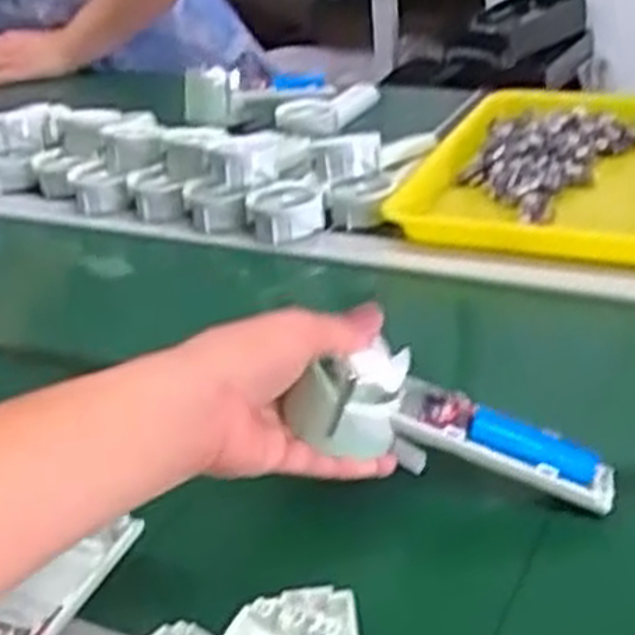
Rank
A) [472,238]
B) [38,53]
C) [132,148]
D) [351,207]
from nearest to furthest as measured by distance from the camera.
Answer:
[472,238]
[351,207]
[132,148]
[38,53]

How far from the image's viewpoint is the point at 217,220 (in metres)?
0.85

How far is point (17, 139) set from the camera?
3.241 feet

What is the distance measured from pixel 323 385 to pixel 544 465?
118 mm

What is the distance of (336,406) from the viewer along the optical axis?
1.627 ft

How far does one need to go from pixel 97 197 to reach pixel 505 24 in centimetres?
122.3

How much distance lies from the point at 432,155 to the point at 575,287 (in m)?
0.28

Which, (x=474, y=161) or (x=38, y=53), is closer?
(x=474, y=161)

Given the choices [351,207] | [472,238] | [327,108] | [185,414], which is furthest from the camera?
[327,108]

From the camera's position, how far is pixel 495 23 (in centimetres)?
192.4

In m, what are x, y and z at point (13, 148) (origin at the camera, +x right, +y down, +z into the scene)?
(-0.293, -0.161, 0.983)

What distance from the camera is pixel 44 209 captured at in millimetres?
949

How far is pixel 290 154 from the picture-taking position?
35.74 inches

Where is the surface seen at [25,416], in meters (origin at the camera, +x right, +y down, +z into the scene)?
(-0.113, 0.038, 0.384)

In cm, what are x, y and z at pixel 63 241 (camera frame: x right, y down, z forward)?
(-23.8, -7.1, 94.9)

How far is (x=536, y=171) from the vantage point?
0.87m

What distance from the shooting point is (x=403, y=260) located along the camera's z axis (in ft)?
2.47

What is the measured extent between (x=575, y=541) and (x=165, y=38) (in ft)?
3.31

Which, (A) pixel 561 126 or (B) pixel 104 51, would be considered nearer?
(A) pixel 561 126

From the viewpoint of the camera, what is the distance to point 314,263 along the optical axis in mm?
801

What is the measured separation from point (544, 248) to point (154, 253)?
0.33m

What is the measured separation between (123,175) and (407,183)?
25.0 cm

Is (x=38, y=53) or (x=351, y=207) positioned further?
(x=38, y=53)
